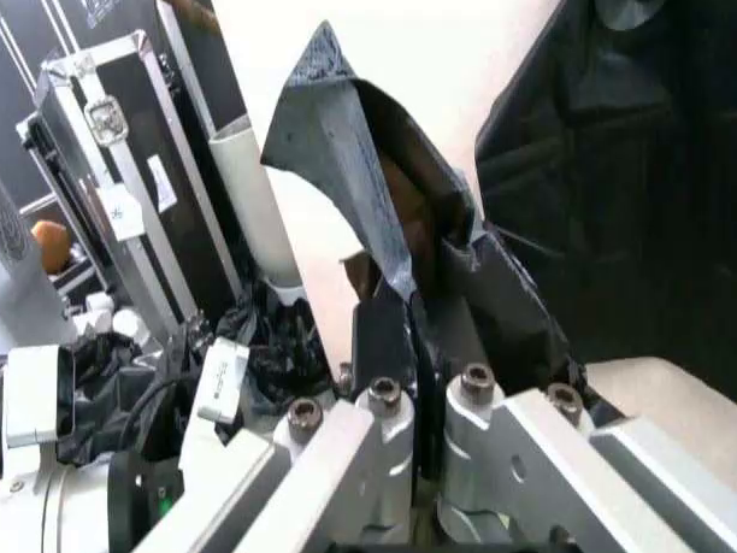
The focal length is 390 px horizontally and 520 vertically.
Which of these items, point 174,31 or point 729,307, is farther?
point 174,31

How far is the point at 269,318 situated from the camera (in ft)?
3.902

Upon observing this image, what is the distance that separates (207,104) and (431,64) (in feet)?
3.390

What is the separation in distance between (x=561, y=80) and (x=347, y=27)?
0.954ft

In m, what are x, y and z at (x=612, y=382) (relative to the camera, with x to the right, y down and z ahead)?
(0.328, 0.107, 0.526)

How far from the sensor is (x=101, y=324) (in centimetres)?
166.1

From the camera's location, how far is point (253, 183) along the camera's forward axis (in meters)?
1.090

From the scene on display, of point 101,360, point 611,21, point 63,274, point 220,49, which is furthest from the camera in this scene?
point 63,274

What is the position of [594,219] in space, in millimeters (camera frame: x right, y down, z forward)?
(250, -47, 434)

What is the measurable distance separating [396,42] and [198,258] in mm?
815

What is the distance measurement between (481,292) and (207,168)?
1.221 metres

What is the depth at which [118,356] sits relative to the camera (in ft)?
2.990

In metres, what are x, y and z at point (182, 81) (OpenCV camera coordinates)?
(-0.618, -0.487, 1.290)

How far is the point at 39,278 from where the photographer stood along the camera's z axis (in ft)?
4.606

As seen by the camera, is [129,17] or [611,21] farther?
[129,17]

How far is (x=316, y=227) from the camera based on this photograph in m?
0.752

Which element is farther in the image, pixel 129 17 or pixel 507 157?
pixel 129 17

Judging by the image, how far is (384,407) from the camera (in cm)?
8.6

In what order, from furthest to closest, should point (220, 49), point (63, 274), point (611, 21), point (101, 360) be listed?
point (63, 274)
point (220, 49)
point (101, 360)
point (611, 21)

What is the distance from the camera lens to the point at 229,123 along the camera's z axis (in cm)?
128.8

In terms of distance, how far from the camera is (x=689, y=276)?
402 mm

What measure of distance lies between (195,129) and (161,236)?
1.282 feet

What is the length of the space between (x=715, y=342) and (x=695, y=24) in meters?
0.235
